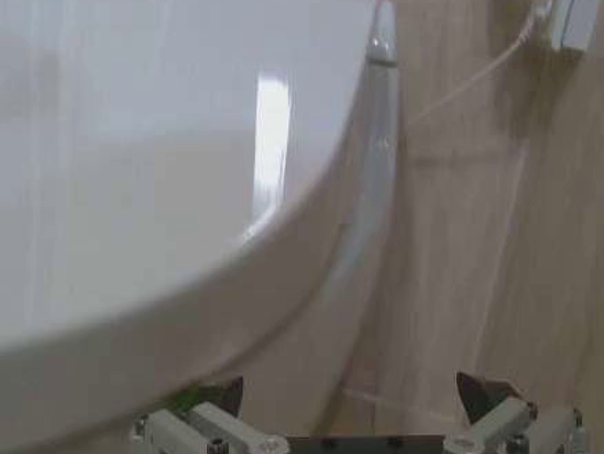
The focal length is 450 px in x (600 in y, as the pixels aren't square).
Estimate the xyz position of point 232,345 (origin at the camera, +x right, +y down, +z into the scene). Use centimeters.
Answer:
(-3.4, 4.5, 22.6)

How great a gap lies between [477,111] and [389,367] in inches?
15.05

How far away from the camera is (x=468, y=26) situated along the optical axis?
2.422 ft

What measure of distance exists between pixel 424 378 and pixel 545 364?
0.298 metres

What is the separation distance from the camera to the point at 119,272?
0.196m

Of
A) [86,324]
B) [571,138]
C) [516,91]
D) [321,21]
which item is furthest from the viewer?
[516,91]

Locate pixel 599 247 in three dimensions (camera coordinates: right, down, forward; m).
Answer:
(0.328, 0.017, 0.463)

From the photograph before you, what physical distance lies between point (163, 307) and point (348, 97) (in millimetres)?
219

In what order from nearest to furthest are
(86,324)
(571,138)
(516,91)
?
(86,324), (571,138), (516,91)

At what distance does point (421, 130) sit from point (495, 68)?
0.468 feet

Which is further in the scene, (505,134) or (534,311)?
(505,134)

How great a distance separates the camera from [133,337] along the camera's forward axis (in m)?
0.182

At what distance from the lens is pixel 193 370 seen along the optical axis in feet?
0.680

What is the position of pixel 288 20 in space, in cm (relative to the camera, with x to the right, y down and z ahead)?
(-1.1, -14.5, 42.2)

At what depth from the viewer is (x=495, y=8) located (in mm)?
725

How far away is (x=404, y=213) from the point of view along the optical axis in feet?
2.561

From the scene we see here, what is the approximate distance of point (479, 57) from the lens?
0.741m

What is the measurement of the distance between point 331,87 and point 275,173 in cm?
11.6

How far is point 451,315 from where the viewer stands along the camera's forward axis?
0.785m

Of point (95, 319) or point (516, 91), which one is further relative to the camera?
point (516, 91)

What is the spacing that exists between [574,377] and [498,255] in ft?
0.996

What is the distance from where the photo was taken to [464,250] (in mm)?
764

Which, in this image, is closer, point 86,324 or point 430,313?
point 86,324
